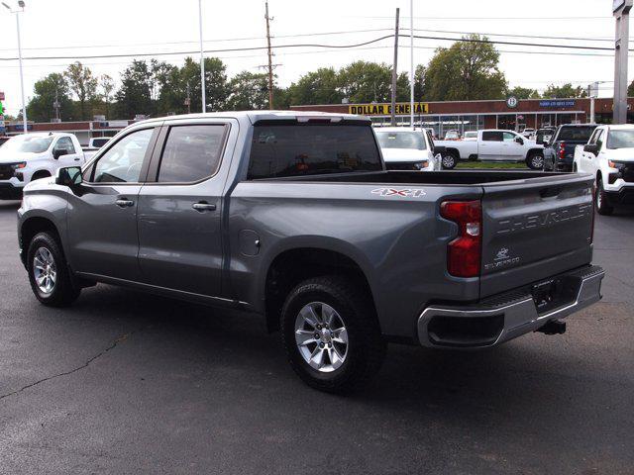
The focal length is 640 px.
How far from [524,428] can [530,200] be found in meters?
1.40

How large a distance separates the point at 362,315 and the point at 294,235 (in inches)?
27.9

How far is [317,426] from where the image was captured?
3.91 meters

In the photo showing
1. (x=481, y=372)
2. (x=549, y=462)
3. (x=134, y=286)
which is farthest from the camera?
(x=134, y=286)

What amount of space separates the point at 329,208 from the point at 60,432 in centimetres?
215

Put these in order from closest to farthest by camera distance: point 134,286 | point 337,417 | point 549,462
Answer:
point 549,462
point 337,417
point 134,286

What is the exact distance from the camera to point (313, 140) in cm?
536

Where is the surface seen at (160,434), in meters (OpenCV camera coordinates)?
(-0.93, 1.18, 3.80)

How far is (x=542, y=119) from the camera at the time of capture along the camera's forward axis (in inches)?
2906

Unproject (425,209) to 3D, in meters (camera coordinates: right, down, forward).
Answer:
(0.63, -0.16, 3.70)

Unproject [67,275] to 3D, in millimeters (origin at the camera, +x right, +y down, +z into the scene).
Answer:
(-2516, 385, 6449)

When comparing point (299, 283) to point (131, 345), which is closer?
point (299, 283)

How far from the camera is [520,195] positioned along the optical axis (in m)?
3.91

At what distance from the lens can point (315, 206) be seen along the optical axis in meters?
4.25

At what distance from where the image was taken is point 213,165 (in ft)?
16.4

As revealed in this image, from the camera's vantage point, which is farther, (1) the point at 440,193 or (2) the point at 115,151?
(2) the point at 115,151

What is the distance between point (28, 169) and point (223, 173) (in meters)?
13.6

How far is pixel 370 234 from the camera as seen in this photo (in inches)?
155

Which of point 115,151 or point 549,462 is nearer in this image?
point 549,462

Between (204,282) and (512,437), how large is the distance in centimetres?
253

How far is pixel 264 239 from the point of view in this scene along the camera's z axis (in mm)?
4520

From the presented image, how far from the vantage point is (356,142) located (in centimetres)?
577

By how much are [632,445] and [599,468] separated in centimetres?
37
